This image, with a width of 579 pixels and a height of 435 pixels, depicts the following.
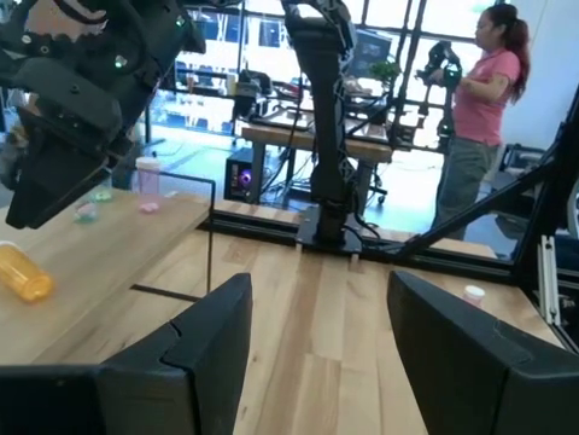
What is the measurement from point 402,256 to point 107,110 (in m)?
0.629

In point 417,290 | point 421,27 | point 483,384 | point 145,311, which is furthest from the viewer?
point 421,27

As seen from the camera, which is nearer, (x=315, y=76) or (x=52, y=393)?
(x=52, y=393)

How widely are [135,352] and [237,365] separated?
28mm

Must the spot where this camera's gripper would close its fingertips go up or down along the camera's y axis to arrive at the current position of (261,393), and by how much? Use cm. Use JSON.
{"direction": "down", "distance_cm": 16.9}

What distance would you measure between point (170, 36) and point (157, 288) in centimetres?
37.8

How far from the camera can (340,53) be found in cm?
54.4

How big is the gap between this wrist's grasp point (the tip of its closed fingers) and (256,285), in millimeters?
522

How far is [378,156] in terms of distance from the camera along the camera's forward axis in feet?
6.747

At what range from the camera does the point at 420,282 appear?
0.097 m

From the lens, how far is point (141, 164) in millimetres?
444

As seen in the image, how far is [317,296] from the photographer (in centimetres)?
61.3

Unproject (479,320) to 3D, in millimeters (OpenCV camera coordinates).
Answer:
(36, 20, 74)

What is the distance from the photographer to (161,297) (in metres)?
0.554

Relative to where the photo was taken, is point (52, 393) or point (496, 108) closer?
point (52, 393)

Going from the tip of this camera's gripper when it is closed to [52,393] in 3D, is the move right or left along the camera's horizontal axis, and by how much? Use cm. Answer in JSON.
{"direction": "left", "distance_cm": 3.0}

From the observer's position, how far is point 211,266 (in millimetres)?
642

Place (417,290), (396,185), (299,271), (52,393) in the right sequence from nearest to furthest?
1. (52,393)
2. (417,290)
3. (299,271)
4. (396,185)

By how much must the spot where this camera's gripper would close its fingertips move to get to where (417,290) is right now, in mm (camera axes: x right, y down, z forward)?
(21, -3, -19)

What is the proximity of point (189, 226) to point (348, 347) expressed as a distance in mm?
255

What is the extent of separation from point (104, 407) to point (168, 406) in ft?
0.051

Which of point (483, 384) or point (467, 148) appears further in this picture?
point (467, 148)

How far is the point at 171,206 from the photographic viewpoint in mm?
487

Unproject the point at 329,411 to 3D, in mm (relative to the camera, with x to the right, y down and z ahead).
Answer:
(42, 203, 407)

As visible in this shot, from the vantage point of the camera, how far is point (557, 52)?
134.91 inches

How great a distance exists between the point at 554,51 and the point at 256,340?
408.7 centimetres

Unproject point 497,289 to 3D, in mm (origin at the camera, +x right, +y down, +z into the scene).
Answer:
(382, 132, 718)
